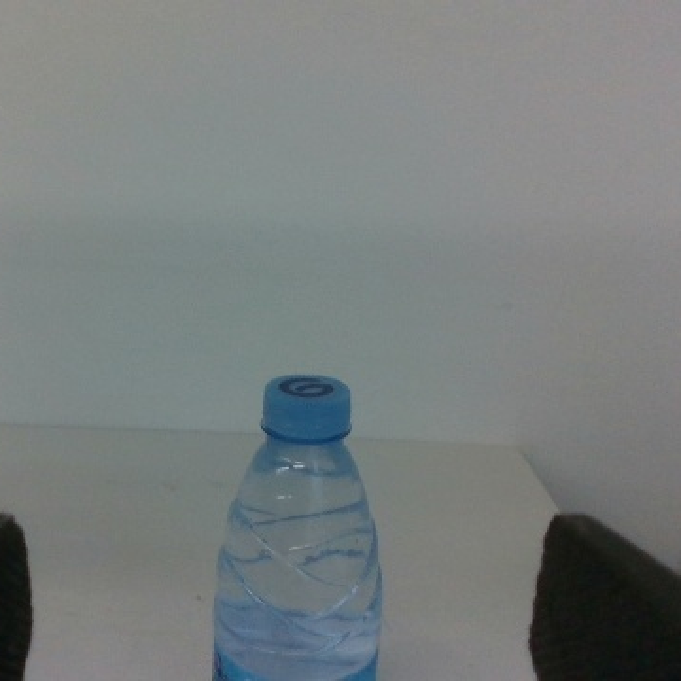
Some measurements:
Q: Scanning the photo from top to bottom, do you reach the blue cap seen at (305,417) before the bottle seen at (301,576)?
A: yes
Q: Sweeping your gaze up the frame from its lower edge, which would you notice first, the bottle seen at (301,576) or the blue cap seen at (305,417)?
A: the bottle
